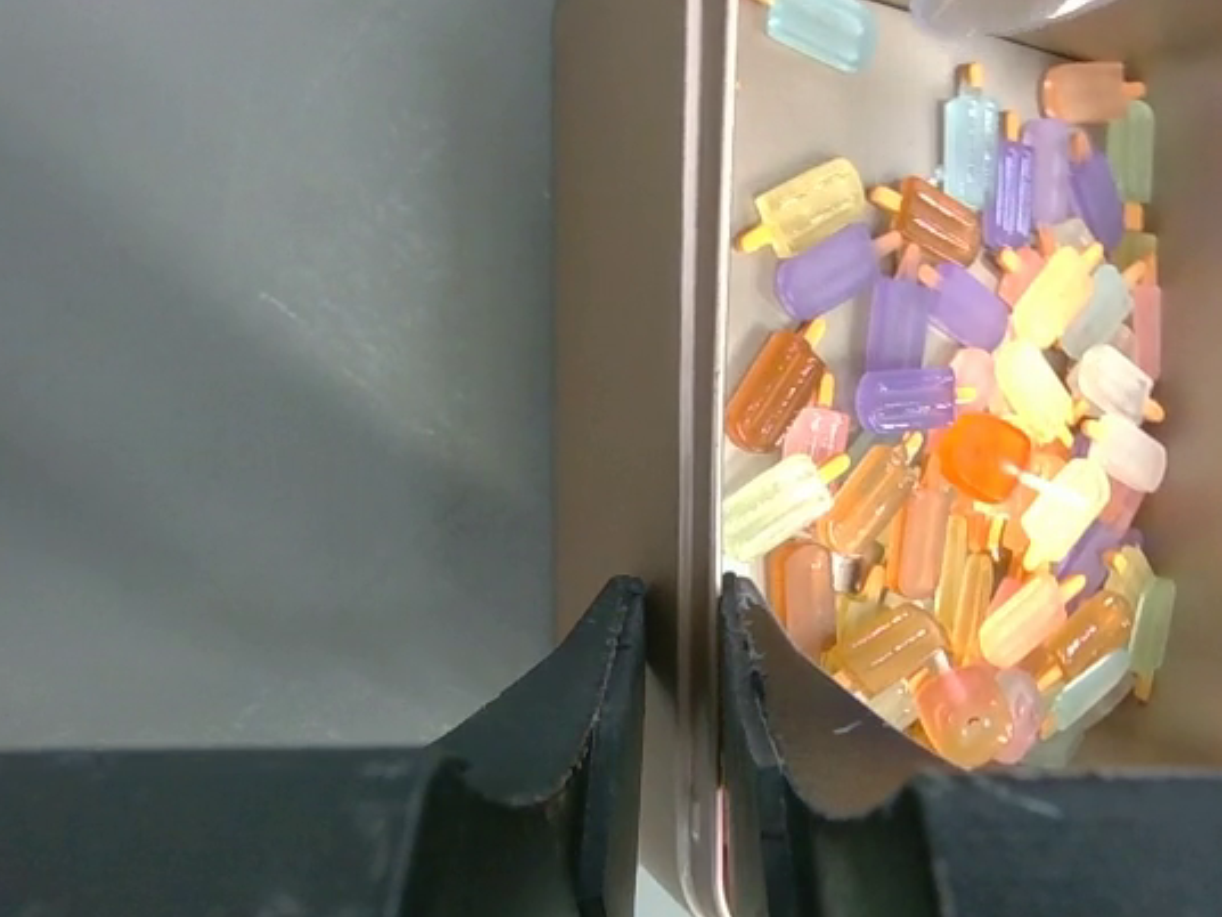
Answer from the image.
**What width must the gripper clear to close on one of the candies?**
The real width of one of the candies is roughly 0.021m.

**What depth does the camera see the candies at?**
The z-distance from the camera to the candies is 0.214m.

